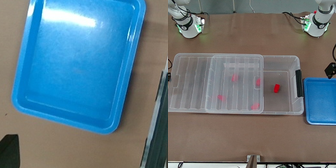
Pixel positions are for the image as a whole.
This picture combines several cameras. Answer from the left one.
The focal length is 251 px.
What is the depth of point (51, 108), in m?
0.61
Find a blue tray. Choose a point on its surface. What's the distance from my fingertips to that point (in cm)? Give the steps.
Where the fingertips would meet: at (92, 150), depth ≈ 16.4 cm
Blue tray: at (77, 59), depth ≈ 60.2 cm
Ahead = object depth - fingertip depth = 60.2 - 16.4 = 43.8 cm
Right of the fingertips ≈ -6.4 cm
Down from the fingertips ≈ -5.3 cm
Distance = sqrt(ahead^2 + right^2 + down^2) = sqrt(43.8^2 + (-6.4)^2 + (-5.3)^2) = 44.6 cm
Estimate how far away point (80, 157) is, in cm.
61.8
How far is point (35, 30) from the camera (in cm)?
60.0
